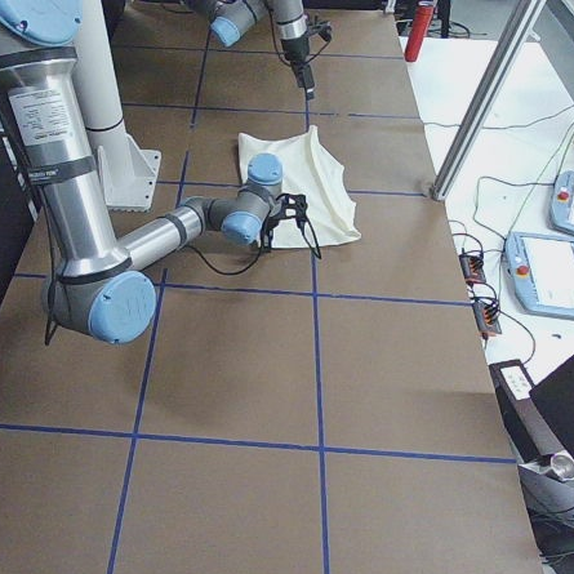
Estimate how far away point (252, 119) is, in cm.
168.3
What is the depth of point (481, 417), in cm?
104.6
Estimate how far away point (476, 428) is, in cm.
103.0
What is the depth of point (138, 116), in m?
1.683
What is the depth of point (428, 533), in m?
0.912
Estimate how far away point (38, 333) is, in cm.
116.2
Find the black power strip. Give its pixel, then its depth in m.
(486, 312), 1.280 m
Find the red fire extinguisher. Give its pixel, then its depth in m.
(422, 23), 1.963 m
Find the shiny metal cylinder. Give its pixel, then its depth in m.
(561, 465), 1.063 m
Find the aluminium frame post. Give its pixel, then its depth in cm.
(520, 22), 101.8 cm
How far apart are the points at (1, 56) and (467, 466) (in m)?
1.076
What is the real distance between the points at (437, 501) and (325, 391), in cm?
30.5
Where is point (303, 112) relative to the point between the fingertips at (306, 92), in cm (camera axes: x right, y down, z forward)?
3.9, -5.2, 28.5
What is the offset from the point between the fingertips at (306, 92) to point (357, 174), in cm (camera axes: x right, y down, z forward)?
17.8, 22.2, 8.8
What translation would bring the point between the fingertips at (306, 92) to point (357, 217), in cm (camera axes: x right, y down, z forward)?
14.6, 37.6, -2.5
